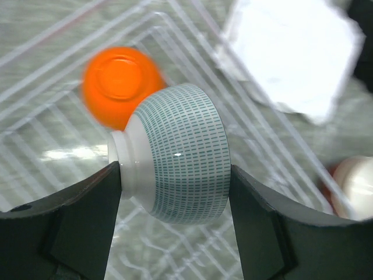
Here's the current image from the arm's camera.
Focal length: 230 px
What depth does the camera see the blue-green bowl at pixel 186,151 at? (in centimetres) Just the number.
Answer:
13.1
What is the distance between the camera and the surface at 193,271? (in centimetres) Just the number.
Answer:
35.8
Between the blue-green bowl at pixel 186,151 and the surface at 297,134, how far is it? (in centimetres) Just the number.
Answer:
34.5
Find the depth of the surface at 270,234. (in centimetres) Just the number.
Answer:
7.5
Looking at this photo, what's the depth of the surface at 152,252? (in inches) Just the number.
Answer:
13.6
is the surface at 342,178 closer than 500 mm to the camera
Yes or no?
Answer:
Yes
